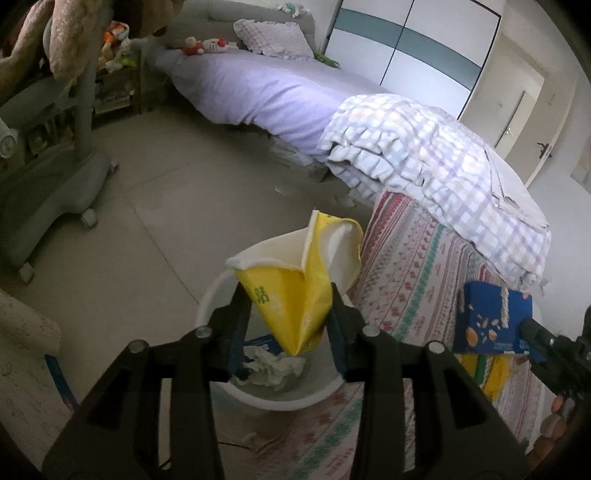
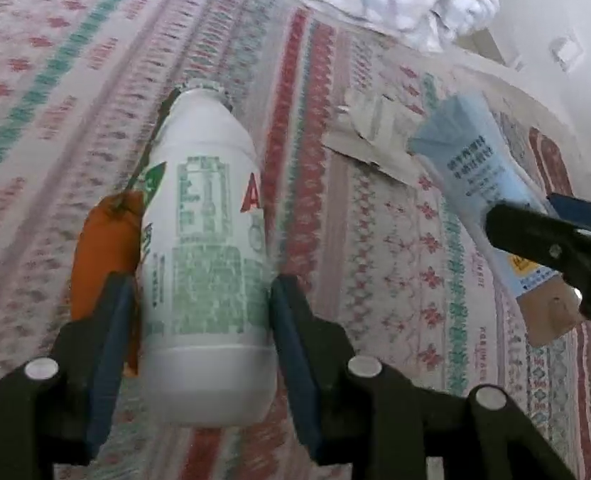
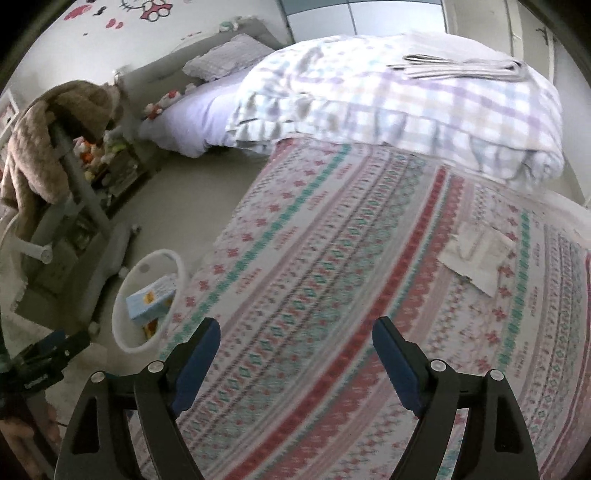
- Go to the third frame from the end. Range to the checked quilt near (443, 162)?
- Close to 42.2 centimetres.
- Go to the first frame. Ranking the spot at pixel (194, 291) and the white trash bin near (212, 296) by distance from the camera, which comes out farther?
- The spot at pixel (194, 291) sits farther back.
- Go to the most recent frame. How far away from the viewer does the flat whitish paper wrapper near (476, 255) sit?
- 18.3 centimetres from the camera.
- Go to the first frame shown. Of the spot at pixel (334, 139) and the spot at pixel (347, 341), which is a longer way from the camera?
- It's the spot at pixel (334, 139).
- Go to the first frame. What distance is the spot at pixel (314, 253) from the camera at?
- It's roughly 10.6 centimetres from the lens.
